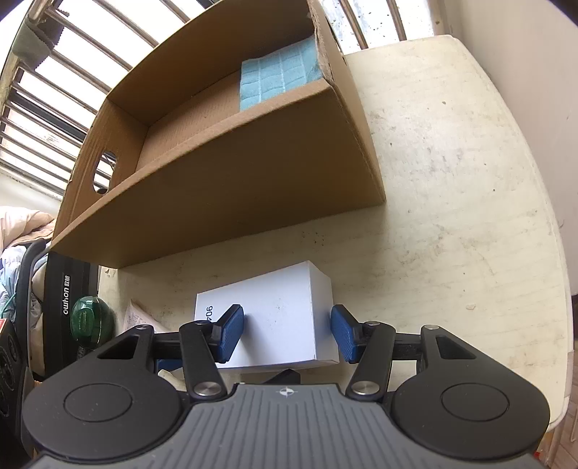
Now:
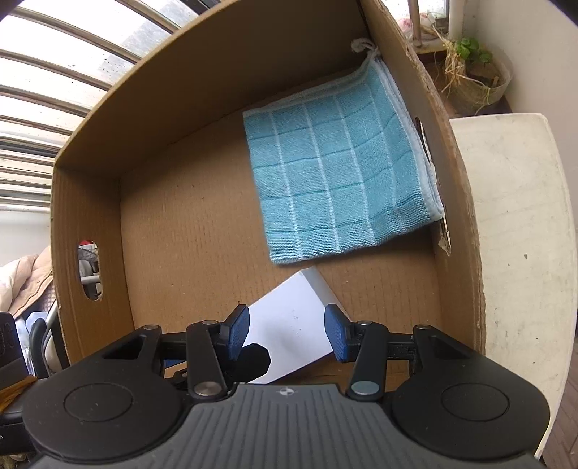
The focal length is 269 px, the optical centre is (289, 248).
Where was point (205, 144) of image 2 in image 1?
[215, 89]
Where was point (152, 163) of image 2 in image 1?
[176, 110]
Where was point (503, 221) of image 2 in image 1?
[416, 86]
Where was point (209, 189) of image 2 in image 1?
[210, 112]
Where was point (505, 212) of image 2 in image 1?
[418, 81]
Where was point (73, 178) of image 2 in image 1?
[116, 110]
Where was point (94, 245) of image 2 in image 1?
[114, 159]
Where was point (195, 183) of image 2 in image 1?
[202, 111]
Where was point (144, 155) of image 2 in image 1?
[172, 104]
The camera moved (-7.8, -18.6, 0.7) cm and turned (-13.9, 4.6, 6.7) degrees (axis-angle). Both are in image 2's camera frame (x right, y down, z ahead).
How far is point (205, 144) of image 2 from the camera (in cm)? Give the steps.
Match in image 1: (215, 89)
Lens distortion: too large to triangulate
Estimated depth ≈ 25.9 cm
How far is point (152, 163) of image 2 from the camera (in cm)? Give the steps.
Match in image 1: (176, 110)
Lens distortion: too large to triangulate
Estimated depth ≈ 29.7 cm
